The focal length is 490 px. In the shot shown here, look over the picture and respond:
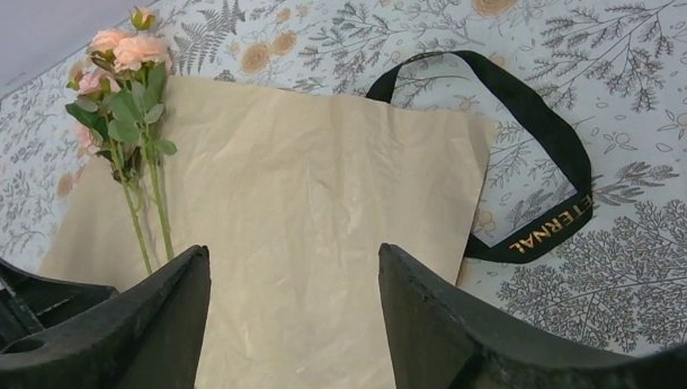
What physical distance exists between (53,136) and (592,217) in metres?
0.741

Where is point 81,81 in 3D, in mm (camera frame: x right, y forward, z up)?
(-350, 616, 150)

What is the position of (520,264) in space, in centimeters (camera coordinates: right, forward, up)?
(12.6, 36.3, -5.0)

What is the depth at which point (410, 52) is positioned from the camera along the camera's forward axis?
456 millimetres

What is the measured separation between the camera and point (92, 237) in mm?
604

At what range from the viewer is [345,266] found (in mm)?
417

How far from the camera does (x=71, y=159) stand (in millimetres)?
683

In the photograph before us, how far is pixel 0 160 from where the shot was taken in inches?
31.27

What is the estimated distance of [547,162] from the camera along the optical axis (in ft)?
1.225

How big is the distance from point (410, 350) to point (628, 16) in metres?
0.366

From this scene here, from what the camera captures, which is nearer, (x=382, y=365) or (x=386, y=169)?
(x=382, y=365)

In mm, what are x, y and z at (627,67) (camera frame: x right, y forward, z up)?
(202, 366, 91)

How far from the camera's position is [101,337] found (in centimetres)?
7.4

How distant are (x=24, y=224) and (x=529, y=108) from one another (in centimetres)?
71.4

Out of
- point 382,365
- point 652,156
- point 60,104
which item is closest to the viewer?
point 652,156

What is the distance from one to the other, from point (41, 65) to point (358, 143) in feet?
2.246

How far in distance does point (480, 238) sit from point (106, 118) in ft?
1.531

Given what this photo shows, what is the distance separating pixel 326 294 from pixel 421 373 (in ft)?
1.070

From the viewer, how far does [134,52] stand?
1.926 feet

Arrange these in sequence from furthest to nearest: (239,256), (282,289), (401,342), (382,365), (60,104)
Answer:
(60,104), (239,256), (282,289), (382,365), (401,342)

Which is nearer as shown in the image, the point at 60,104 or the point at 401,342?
the point at 401,342

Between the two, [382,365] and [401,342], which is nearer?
[401,342]

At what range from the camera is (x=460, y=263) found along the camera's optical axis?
0.367 m
